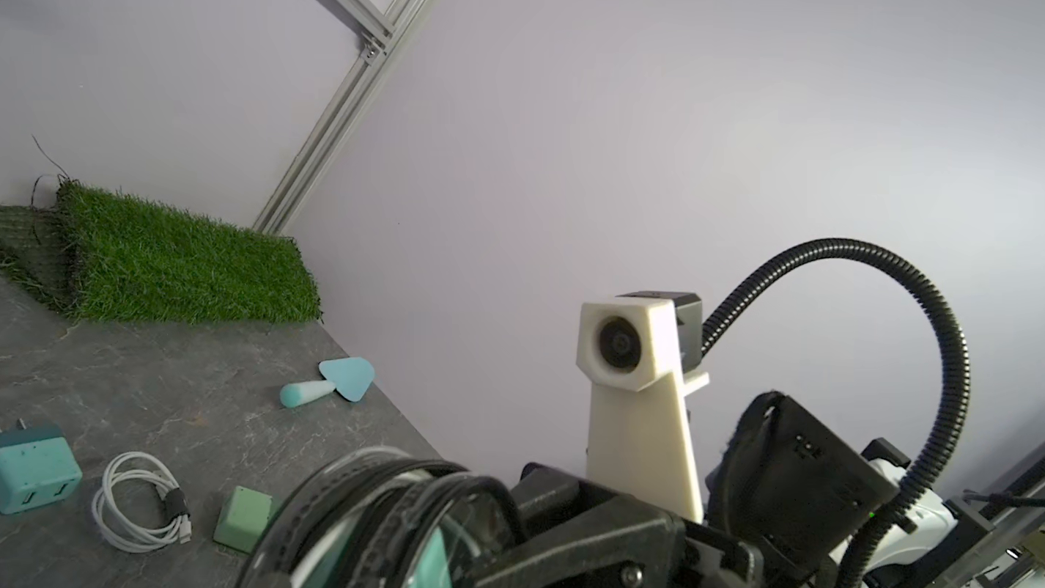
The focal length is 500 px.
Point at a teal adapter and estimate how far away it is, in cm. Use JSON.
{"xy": [26, 468], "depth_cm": 32.2}
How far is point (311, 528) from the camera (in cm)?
10.8
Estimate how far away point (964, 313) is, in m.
0.615
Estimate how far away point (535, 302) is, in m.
0.761
